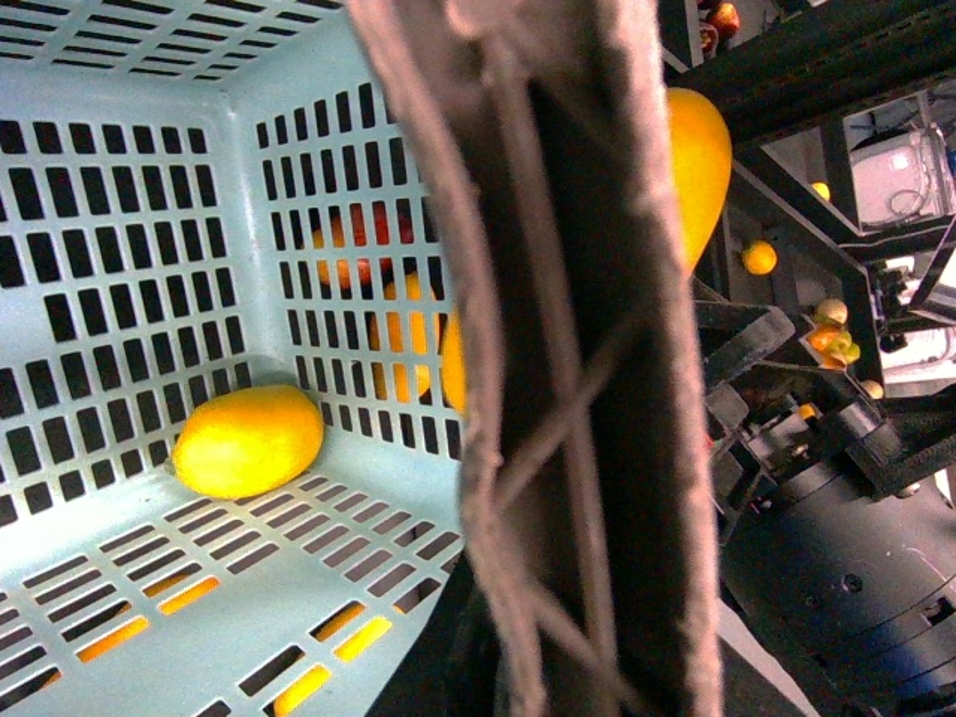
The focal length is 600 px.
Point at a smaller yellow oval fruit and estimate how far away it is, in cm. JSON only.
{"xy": [247, 441], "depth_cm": 29.4}
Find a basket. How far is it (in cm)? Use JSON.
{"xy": [184, 138], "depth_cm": 29.5}
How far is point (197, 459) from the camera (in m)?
0.287
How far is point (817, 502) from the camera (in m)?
0.149
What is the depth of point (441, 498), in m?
0.297
